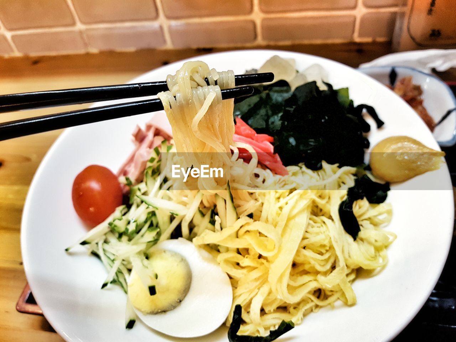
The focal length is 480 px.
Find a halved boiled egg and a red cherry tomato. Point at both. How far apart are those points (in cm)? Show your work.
Halved boiled egg: at (182, 290), depth: about 22.8 cm
Red cherry tomato: at (96, 194), depth: about 25.0 cm
Gap in the image plane: about 6.5 cm
Depth gap = 25.0 - 22.8 = 2.2 cm
Total distance = sqrt(gap in the image plane^2 + depth gap^2) = sqrt(6.5^2 + 2.2^2) = 6.9 cm
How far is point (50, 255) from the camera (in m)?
0.24
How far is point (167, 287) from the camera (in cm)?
22.7
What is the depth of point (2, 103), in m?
0.19
